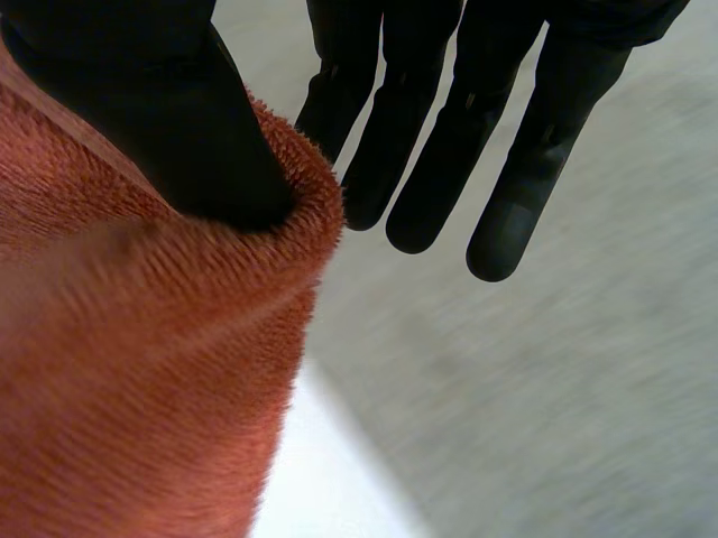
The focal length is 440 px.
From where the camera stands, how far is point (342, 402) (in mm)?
604

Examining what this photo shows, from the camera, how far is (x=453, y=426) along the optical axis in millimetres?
567

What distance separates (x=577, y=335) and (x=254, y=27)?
0.591 m

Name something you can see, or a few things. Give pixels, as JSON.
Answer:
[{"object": "towel", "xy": [135, 370]}]

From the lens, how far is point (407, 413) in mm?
582

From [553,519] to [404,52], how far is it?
1.986 feet

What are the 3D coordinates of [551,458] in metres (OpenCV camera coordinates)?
(0.241, 0.238, 0.538)

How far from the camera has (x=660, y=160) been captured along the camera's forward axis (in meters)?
0.496

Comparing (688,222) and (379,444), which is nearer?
(688,222)

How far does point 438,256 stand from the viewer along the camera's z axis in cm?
56.4

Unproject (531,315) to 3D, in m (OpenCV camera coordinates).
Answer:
(0.215, 0.061, 0.538)

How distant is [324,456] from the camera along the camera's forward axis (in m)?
0.512

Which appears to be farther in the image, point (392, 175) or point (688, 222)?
point (688, 222)

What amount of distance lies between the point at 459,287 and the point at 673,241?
0.244 m

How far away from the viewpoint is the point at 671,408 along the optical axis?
502 millimetres

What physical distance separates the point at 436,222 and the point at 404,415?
0.496 m

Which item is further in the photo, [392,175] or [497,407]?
[497,407]

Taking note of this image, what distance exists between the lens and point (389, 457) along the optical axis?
1.939ft
